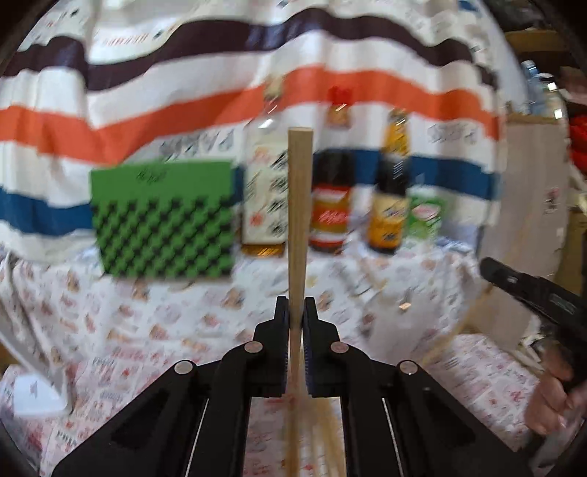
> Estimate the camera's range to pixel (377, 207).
33.8cm
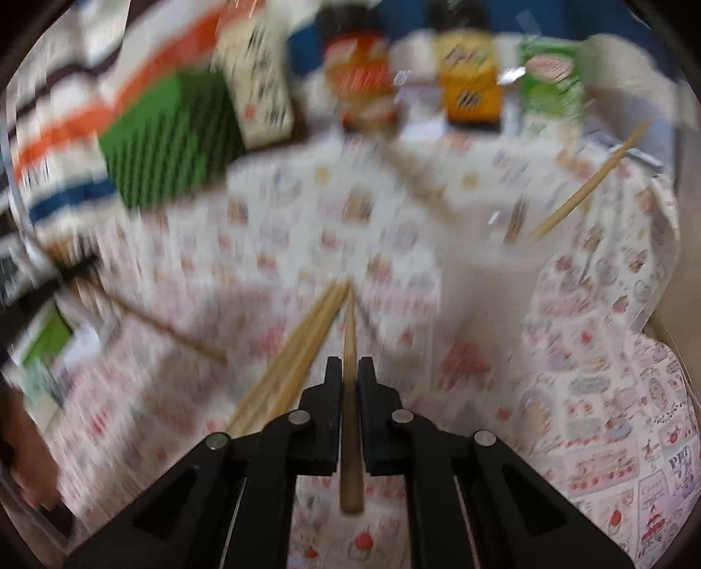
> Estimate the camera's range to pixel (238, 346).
24.6cm
